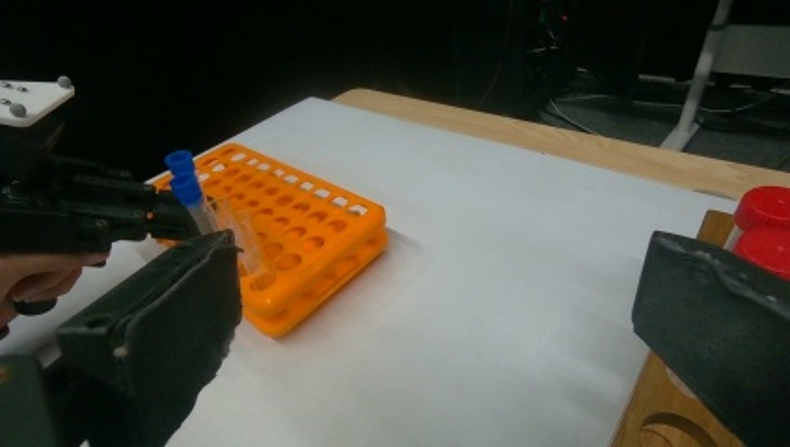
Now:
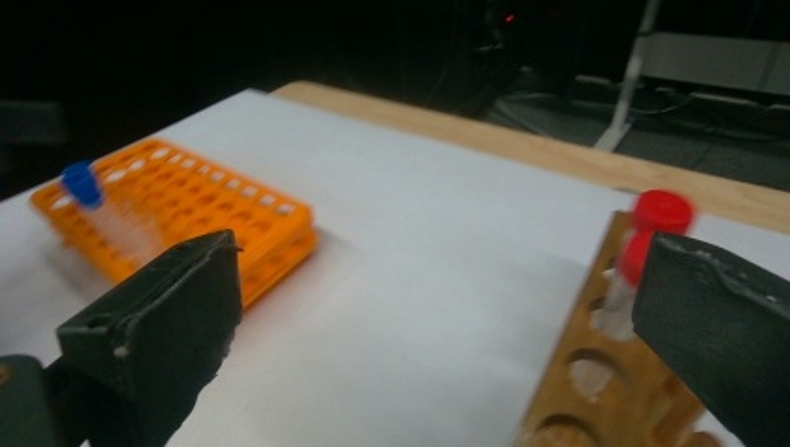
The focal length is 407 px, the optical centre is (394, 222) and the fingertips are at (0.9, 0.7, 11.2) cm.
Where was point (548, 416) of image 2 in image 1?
[650, 414]
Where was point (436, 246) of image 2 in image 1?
[506, 247]
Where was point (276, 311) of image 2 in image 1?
[350, 307]
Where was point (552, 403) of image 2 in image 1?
[652, 401]
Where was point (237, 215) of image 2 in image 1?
[313, 214]
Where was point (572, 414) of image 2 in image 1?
[676, 413]
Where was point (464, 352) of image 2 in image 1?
[538, 353]
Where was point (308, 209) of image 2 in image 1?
[379, 210]
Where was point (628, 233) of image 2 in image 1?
[735, 231]
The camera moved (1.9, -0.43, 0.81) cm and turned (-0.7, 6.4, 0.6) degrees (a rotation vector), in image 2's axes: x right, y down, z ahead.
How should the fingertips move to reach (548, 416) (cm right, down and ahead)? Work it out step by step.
Match in image 1: (650, 414)
Lens distortion: small
Without the rotation = (650, 414) rotated by (0.7, -6.4, -0.6) degrees = (591, 394)
Disparity in x = 591 - 548 = 43 px
Pixels from centre = 591 - 394 = 197 px
Depth = (focal length * move right - pixels from centre * move ahead) / disparity = (407 * 1.9 - 197 * 0.81) / 43 = (773.3 - 159.57) / 43 = 613.73 / 43 = 14.3 cm
Right of the camera = (x - centre x) * depth / focal length = (548 - 394) * 14.3 / 407 = 5.4 cm
Down from the camera = (y - centre y) * depth / focal length = (416 - 222) * 14.3 / 407 = 6.8 cm
Offset = (right, down, depth) - fingertips = (5.4, 6.8, 14.3) - (0.9, 0.7, 11.2) = (4.5, 6.1, 3.1) cm
Between the fingers? no
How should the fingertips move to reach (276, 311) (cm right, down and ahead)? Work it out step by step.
Match in image 1: (350, 307)
Lens distortion: small
Without the rotation = (350, 307) rotated by (0.7, -6.4, -0.6) degrees = (304, 304)
Disparity in x = 304 - 276 = 28 px
Pixels from centre = 304 - 394 = -90 px
Depth = (focal length * move right - pixels from centre * move ahead) / disparity = (407 * 1.9 - (-90) * 0.81) / 28 = (773.3 - (-72.9)) / 28 = 846.2 / 28 = 30.2 cm
Right of the camera = (x - centre x) * depth / focal length = (276 - 394) * 30.2 / 407 = -8.8 cm
Down from the camera = (y - centre y) * depth / focal length = (311 - 222) * 30.2 / 407 = 6.6 cm
Offset = (right, down, depth) - fingertips = (-8.8, 6.6, 30.2) - (0.9, 0.7, 11.2) = (-9.7, 5.9, 19.0) cm
Between the fingers? no
